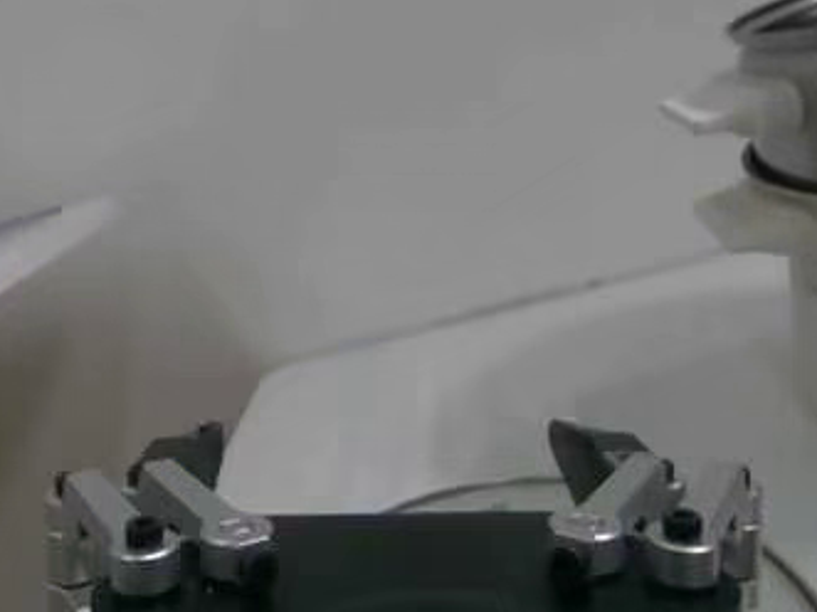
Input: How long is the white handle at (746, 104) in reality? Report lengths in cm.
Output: Roughly 6.2 cm.
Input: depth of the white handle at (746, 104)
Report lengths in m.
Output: Roughly 0.366 m from the viewpoint.
